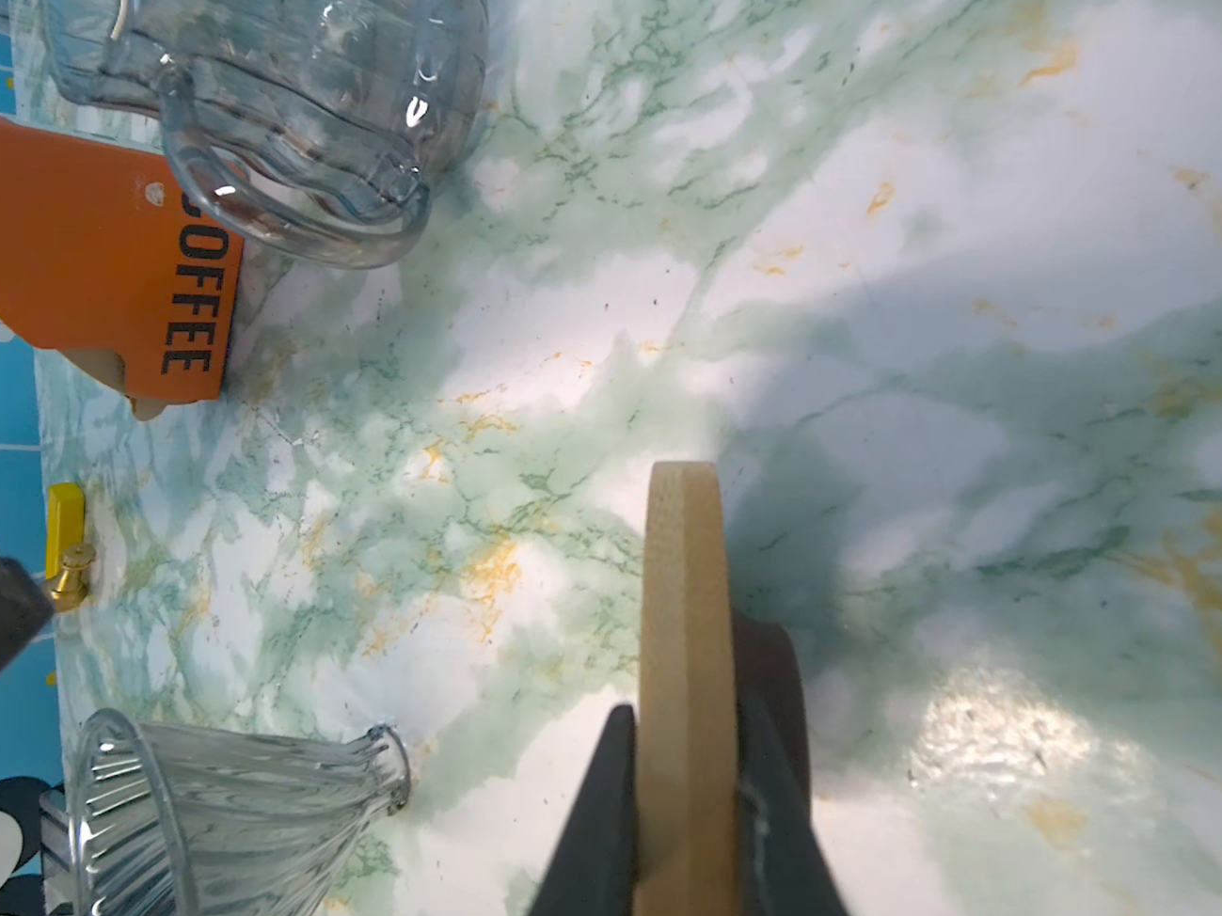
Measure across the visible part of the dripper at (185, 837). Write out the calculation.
Real span: about 9.9 cm
Opposite edges: (61, 830), (353, 847)
Apparent span = sqrt((353 - 61)^2 + (847 - 830)^2) = 292 px
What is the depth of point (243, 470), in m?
0.329
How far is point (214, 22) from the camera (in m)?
0.155
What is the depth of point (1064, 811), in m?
0.123
